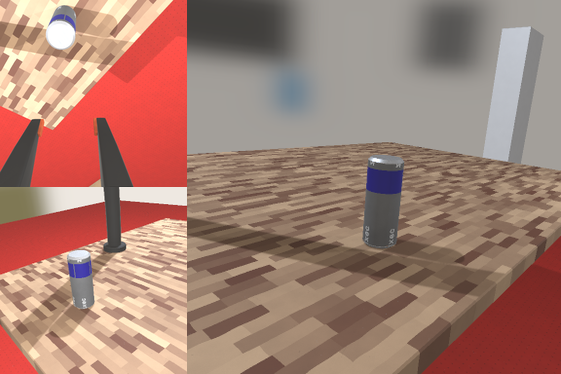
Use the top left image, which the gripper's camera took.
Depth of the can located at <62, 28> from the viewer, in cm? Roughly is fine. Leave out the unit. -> 32
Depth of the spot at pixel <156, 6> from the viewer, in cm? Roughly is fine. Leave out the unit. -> 44
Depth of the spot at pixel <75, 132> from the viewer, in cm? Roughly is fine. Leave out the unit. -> 164
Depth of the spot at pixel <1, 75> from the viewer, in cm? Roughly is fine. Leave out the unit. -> 52
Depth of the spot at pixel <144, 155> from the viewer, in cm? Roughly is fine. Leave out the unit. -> 190
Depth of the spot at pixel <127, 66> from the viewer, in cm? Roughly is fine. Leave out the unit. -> 128
